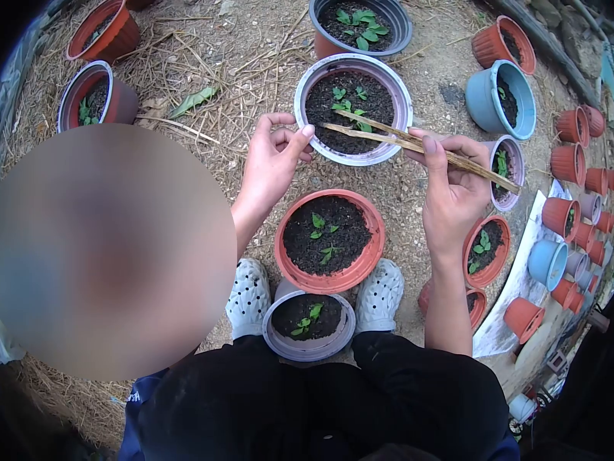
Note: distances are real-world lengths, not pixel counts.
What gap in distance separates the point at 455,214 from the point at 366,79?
0.26 metres

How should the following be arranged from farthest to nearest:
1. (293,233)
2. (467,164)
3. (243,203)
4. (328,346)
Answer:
(328,346) → (293,233) → (243,203) → (467,164)

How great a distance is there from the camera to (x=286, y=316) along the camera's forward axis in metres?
0.45

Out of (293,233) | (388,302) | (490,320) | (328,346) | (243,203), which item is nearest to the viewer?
(243,203)

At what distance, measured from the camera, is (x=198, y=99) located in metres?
0.38

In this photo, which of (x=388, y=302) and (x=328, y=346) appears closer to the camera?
(x=328, y=346)

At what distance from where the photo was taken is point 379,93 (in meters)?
0.32

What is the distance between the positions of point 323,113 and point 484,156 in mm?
243

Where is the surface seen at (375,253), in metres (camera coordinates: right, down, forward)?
(0.117, 0.039, 0.390)

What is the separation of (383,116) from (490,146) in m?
0.25

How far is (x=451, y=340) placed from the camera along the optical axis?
291 millimetres

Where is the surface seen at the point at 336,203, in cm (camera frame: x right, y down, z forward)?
(4.7, -4.4, 38.5)

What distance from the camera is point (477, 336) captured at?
2.218 ft

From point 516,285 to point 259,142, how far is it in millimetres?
1001

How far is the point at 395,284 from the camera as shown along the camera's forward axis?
1.688 feet

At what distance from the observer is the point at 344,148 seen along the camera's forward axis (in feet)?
1.15

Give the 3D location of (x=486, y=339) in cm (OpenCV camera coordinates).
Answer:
(76.1, 46.8, 71.3)

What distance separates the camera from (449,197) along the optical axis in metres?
0.20

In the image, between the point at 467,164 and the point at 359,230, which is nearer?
the point at 467,164

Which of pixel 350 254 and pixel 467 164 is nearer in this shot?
pixel 467 164

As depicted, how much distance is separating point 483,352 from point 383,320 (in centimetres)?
80.3

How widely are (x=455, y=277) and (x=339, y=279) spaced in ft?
0.68

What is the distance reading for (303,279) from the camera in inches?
15.38
